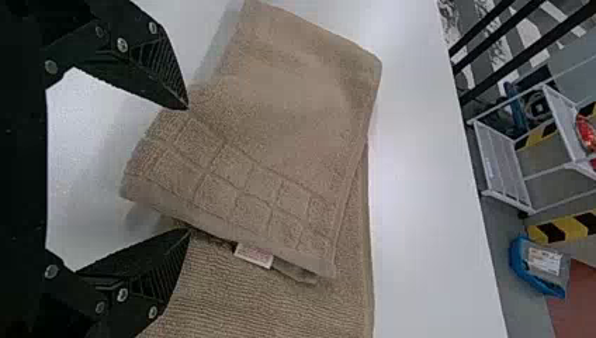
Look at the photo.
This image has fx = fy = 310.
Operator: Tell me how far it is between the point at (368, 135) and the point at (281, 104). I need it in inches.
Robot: 4.6 in or so.
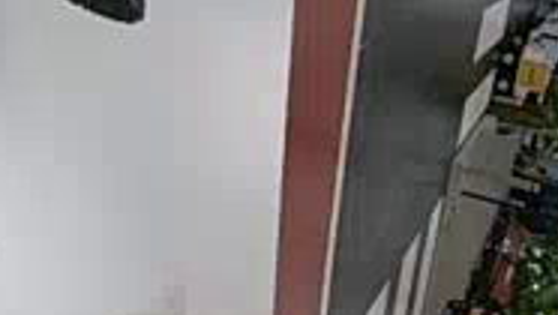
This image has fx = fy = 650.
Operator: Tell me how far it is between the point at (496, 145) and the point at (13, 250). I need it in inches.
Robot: 357.0 in or so.
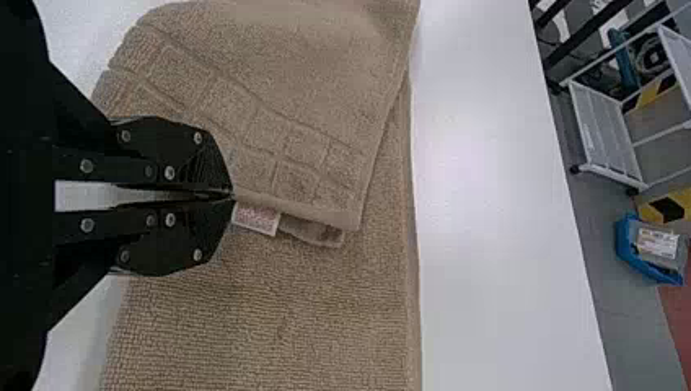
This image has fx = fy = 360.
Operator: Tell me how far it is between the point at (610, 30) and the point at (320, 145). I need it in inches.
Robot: 107.0 in or so.
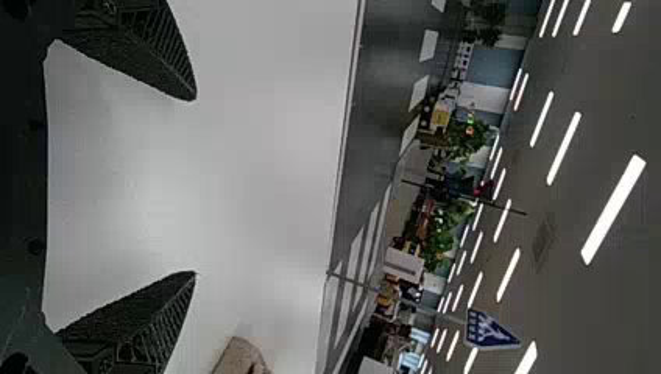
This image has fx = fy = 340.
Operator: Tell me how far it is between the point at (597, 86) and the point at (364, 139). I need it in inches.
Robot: 147.3 in or so.
